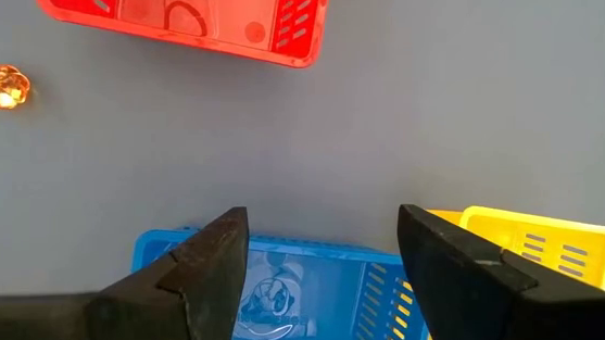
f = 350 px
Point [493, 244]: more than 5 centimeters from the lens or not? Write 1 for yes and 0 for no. 1
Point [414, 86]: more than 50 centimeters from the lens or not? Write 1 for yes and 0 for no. 0
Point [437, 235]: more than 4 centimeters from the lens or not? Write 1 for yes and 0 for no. 1
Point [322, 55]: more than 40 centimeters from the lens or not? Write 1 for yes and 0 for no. 0
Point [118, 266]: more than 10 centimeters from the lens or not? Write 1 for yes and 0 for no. 1
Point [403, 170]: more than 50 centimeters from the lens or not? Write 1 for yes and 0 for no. 0
